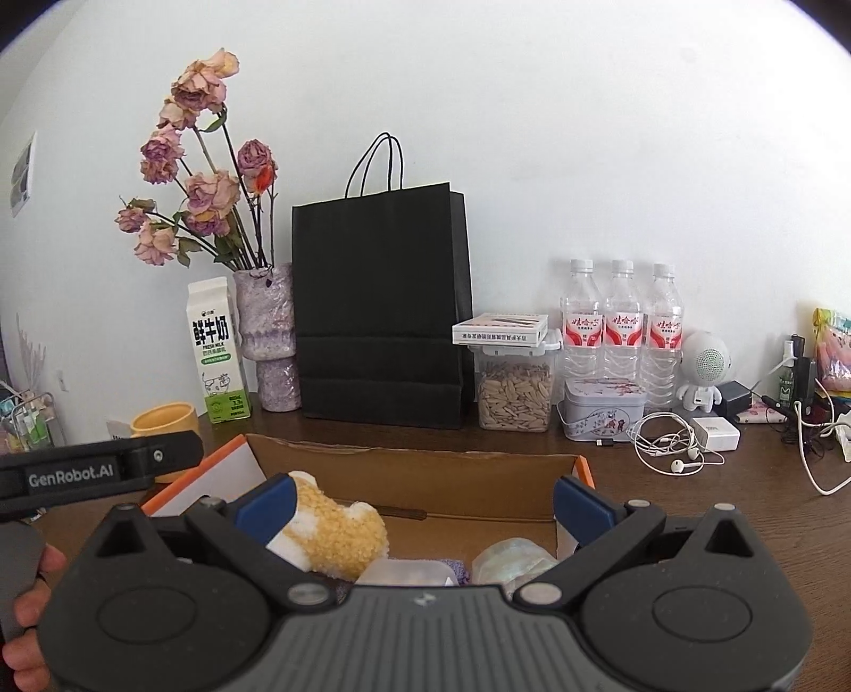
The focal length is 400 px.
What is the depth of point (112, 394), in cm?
97.3
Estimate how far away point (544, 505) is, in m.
0.327
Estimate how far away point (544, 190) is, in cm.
51.8
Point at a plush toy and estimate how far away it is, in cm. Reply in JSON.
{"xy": [332, 539], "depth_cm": 24.1}
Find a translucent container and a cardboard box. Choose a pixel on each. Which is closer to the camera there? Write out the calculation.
Translucent container: pixel (515, 376), depth ~ 50.0 cm
Cardboard box: pixel (441, 503), depth ~ 34.9 cm
Depths: 34.9 < 50.0
Closer: cardboard box
